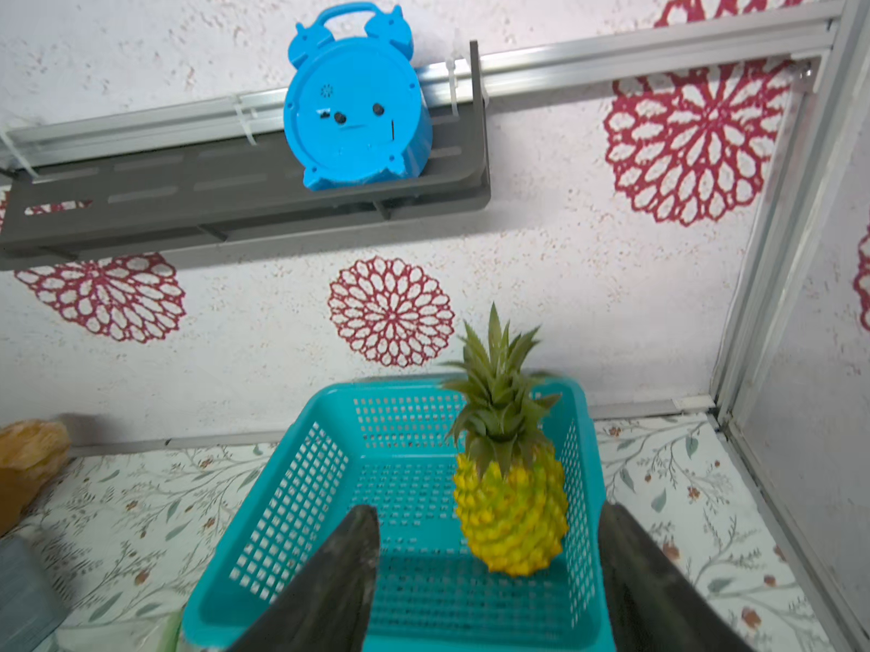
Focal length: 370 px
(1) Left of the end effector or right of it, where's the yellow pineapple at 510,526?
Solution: right
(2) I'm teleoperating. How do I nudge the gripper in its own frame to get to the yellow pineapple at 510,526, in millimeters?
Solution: 17 right / 206 down / 149 forward
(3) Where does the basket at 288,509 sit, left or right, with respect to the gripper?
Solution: left
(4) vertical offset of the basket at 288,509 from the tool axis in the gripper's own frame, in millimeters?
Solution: 270 down
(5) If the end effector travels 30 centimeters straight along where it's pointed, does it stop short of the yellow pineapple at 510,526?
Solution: No
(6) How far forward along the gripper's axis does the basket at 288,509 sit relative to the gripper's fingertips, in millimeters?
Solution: 212
